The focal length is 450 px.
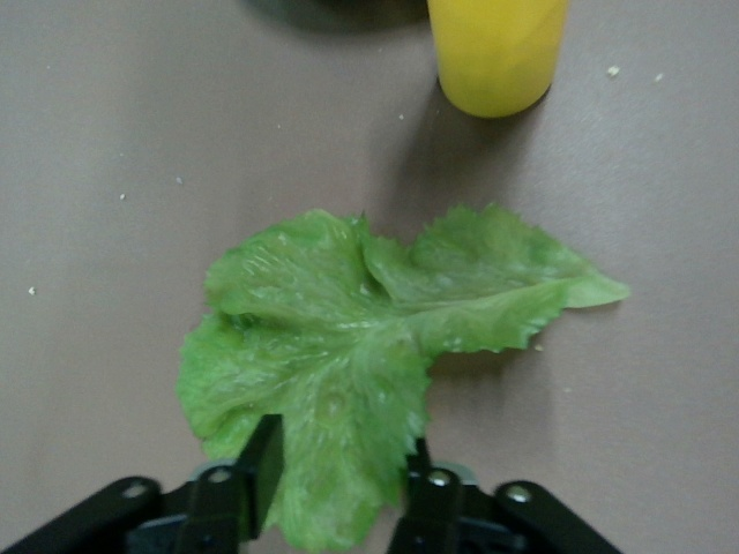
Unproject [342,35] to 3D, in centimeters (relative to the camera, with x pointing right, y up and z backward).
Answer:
(-1.5, 11.9, -21.7)

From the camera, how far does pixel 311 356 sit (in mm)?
153

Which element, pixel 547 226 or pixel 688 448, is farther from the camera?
pixel 547 226

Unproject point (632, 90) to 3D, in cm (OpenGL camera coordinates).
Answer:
(10.2, 7.4, -17.4)

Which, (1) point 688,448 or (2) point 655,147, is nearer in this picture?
(1) point 688,448

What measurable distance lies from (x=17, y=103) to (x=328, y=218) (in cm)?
24.2

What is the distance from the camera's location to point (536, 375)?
0.158m

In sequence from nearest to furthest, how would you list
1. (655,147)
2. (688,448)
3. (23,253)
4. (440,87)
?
1. (688,448)
2. (655,147)
3. (440,87)
4. (23,253)

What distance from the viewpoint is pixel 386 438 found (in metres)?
0.138

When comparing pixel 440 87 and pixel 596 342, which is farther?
pixel 440 87

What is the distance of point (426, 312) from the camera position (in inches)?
6.08

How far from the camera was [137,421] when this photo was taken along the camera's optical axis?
19.5 cm

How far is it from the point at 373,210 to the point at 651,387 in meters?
0.121

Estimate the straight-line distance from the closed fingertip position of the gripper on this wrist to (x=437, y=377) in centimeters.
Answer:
4.2

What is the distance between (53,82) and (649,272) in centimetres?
32.9

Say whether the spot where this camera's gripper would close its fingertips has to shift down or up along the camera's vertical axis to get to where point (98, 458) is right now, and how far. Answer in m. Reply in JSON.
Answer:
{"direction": "down", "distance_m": 0.020}

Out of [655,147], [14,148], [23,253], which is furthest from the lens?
[14,148]

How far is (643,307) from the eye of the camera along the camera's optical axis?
155 millimetres

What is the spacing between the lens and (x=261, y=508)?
0.133m

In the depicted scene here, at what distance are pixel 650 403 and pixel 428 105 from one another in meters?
0.143

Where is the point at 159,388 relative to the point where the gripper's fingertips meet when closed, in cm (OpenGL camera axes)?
(-8.3, 1.1, -3.2)

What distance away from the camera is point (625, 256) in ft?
0.523

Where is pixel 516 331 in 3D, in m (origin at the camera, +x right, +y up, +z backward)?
(0.047, -0.017, -0.145)

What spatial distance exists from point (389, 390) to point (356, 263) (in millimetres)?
46

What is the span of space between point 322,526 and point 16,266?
218mm

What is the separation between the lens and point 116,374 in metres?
0.204

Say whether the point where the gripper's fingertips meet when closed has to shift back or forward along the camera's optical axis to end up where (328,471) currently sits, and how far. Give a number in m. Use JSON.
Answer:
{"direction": "back", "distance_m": 0.024}
